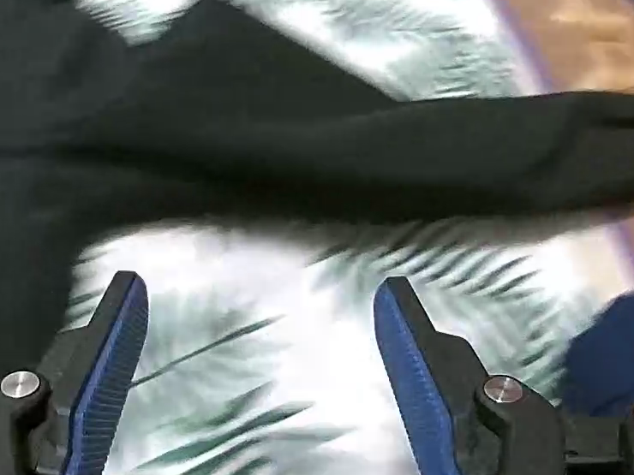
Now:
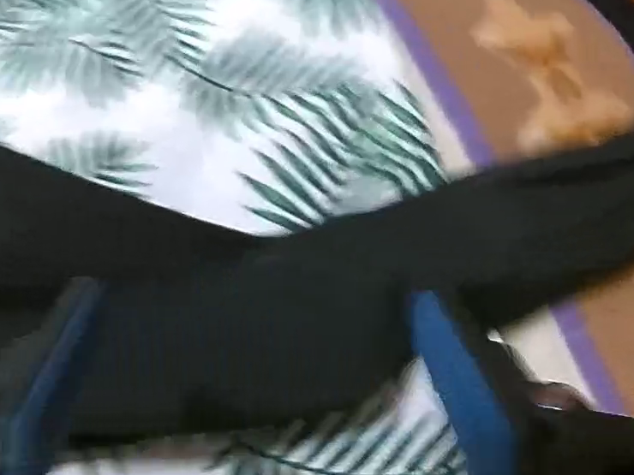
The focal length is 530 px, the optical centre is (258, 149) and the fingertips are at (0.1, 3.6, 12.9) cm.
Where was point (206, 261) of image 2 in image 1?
[344, 109]
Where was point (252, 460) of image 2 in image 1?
[359, 254]
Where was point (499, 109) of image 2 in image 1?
[564, 62]
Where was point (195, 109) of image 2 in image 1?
[333, 30]
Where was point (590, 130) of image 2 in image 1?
out of view
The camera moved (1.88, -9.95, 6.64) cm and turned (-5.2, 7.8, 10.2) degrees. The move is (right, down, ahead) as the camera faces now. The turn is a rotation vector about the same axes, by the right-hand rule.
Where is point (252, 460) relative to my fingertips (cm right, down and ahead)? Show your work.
Same point in image 1: (359, 254)
Lens distortion: too large to triangulate
Depth ≈ 18.4 cm
Right of the camera ≈ -0.3 cm
Down from the camera ≈ 12.3 cm
From the fingertips = (right, down, depth) − fingertips = (-0.3, 12.3, 18.4) − (0.1, 3.6, 12.9) = (-0.4, 8.7, 5.5) cm
Is that point where the fingertips would close? no
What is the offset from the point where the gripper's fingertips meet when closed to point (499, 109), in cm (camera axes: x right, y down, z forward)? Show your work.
Same point in image 1: (564, 62)
Lens distortion: too large to triangulate
Depth ≈ 26.6 cm
Right of the camera ≈ 13.0 cm
Down from the camera ≈ -2.2 cm
From the fingertips = (right, down, depth) − fingertips = (13.0, -2.2, 26.6) − (0.1, 3.6, 12.9) = (12.9, -5.8, 13.7) cm
Is that point where the fingertips would close? no
